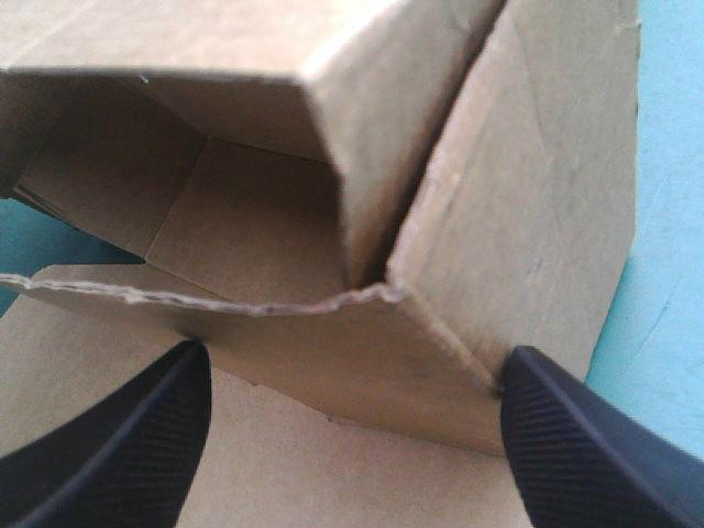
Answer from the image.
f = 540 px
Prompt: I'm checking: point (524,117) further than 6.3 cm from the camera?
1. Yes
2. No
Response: 1. Yes

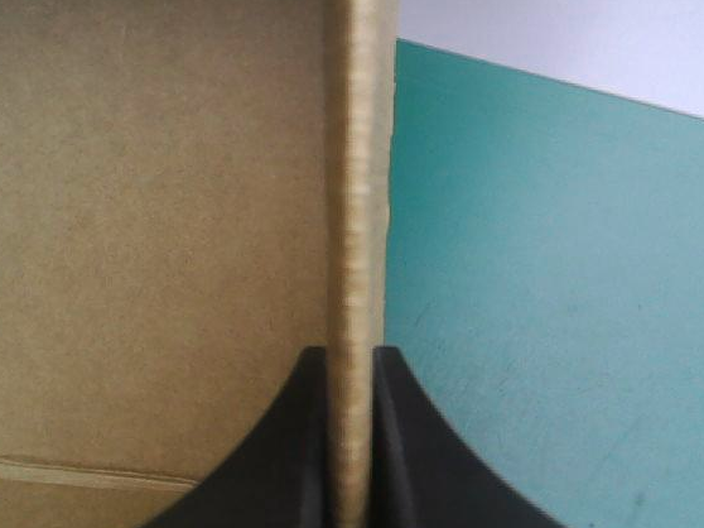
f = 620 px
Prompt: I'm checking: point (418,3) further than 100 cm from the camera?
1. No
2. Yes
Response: 1. No

